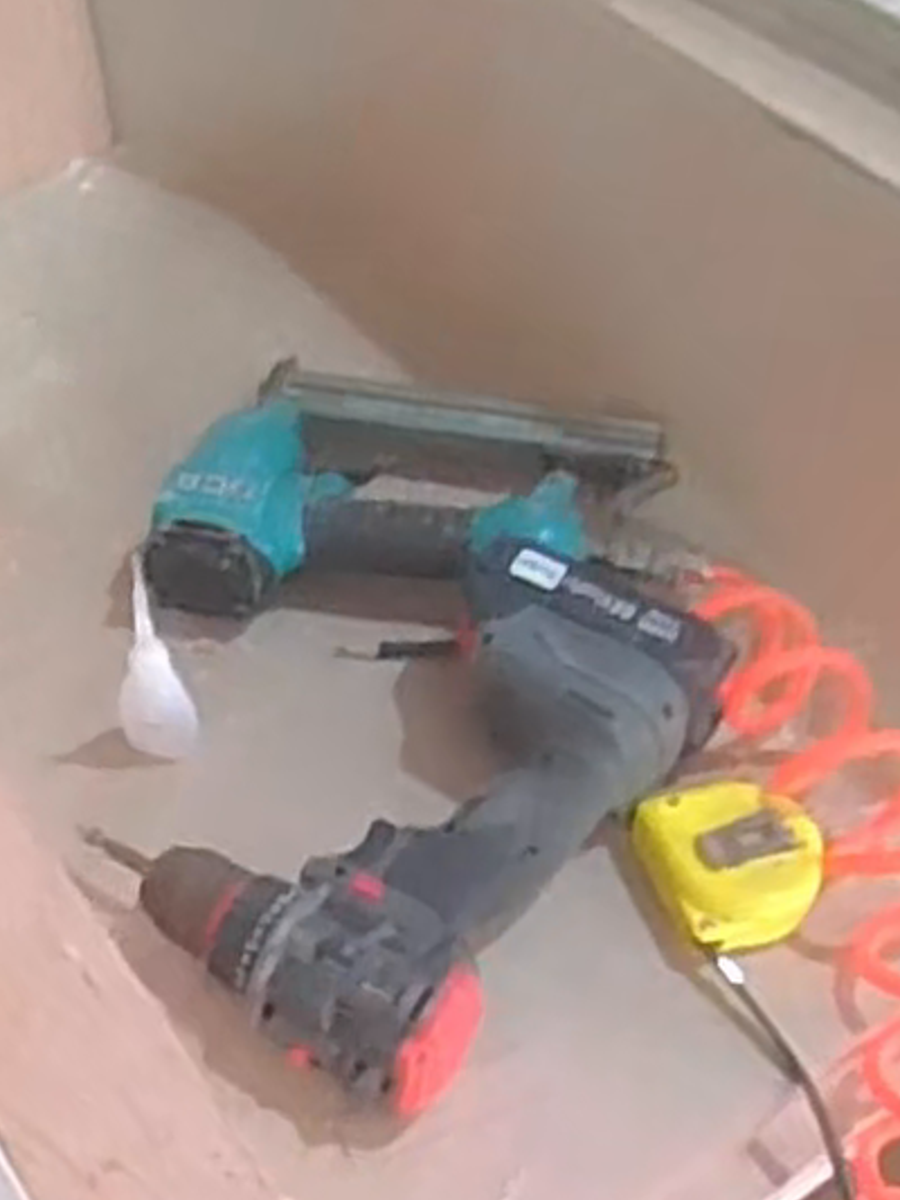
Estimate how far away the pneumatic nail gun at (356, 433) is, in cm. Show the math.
Edges: (143, 542), (668, 450)
Real size ≈ 25.3 cm
Size in the image = √((668 - 143)² + (542 - 450)²) = 533 px
Focal length ≈ 1620 px
Distance = focal length · real size / size in the image = 1620 · 25.3 / 533 = 76.9 cm
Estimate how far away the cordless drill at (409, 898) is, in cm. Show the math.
Edges: (624, 571), (272, 1039)
Real size ≈ 22.9 cm
Size in the image = √((624 - 272)² + (1039 - 571)²) = 586 px
Distance = focal length · real size / size in the image = 1620 · 22.9 / 586 = 63.3 cm
